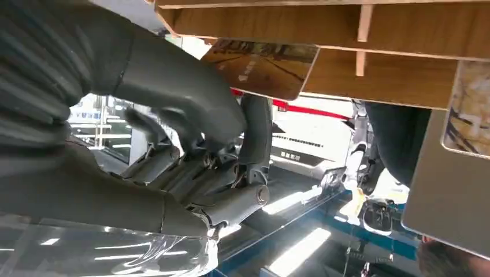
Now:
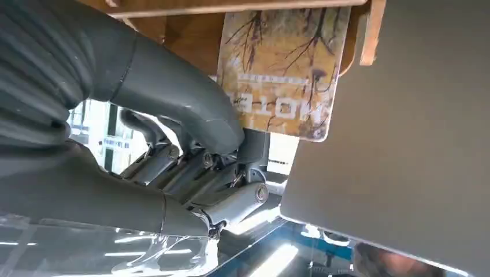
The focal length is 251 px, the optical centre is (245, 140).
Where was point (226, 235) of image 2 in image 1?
[259, 213]
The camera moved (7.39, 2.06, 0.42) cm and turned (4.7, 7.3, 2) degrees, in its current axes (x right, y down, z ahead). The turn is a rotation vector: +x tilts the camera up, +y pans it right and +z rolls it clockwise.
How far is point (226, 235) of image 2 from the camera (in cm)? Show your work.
Match in image 1: (259, 213)
Lens distortion: small
With the camera's turn undone = (259, 213) rotated by (-4.7, -7.3, -2) degrees = (230, 236)
Parallax in x = 230 − 226 = 4 px, too small to triangulate
Estimated depth ≈ 457.7 cm
